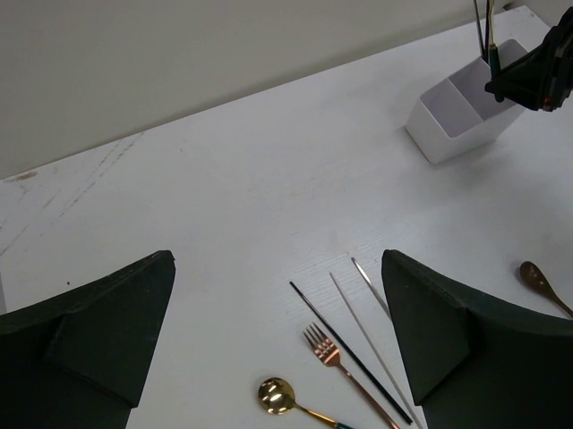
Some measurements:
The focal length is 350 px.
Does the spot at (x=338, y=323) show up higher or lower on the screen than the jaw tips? Lower
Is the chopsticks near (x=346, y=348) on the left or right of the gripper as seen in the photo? Right
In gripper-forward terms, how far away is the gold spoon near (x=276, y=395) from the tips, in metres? Roughly 0.015 metres
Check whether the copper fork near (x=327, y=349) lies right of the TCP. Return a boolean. True
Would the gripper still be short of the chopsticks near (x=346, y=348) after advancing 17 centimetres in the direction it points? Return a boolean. False
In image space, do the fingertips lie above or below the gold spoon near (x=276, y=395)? Above
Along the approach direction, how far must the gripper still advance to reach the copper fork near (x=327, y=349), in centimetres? Roughly 7.1 centimetres
